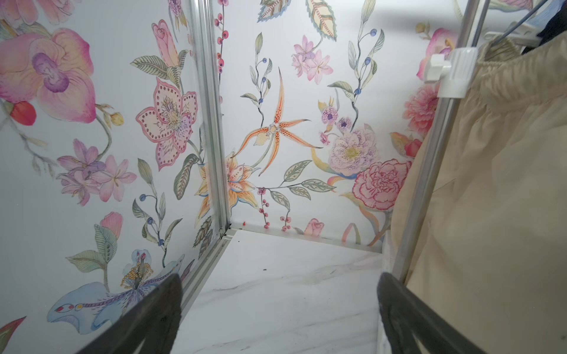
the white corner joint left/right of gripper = Right.
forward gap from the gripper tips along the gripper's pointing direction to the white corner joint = 0.189 meters.
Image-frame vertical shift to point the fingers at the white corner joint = Up.
